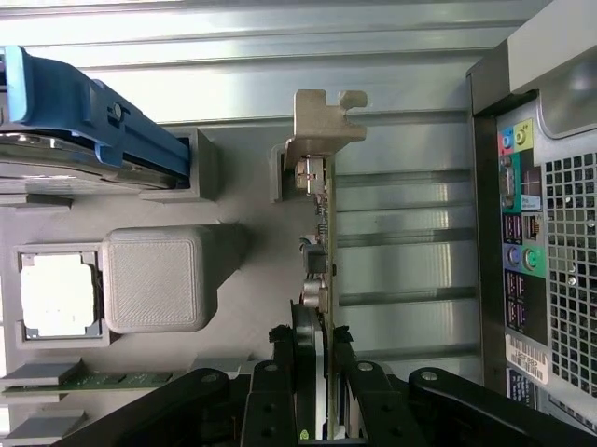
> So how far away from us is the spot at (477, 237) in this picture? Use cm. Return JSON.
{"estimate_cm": 22.9}
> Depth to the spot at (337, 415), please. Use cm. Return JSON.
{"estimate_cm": 13.6}
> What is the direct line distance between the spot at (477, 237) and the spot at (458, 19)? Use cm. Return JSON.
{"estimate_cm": 14.6}
